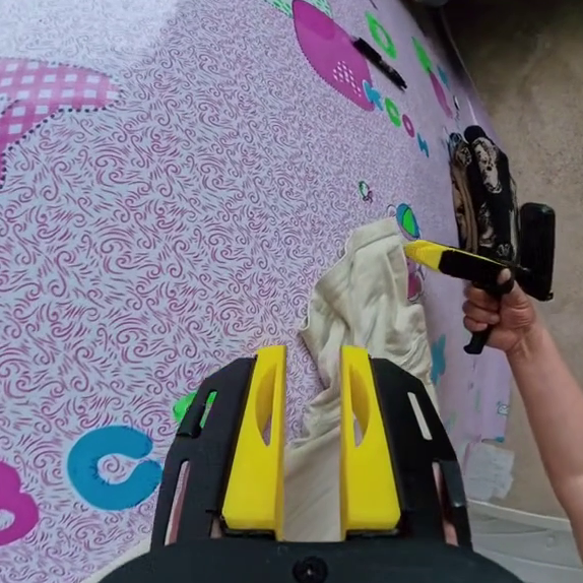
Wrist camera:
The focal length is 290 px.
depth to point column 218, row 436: 3.0 inches
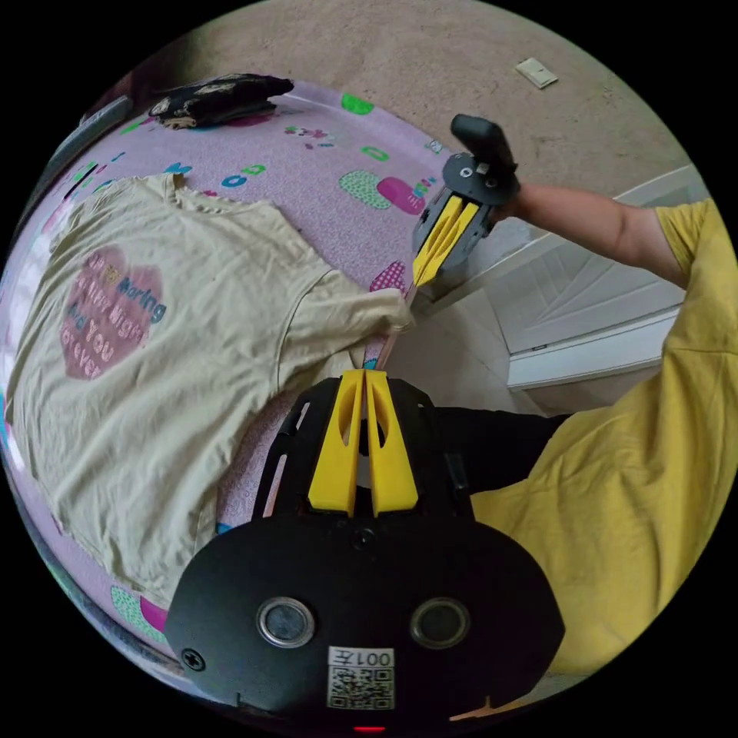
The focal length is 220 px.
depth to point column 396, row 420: 3.5 inches
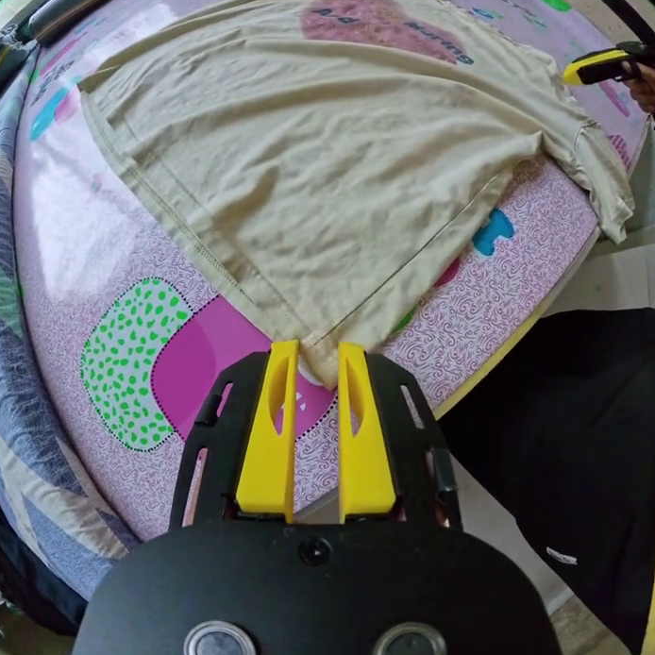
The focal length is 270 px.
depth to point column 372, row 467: 2.7 inches
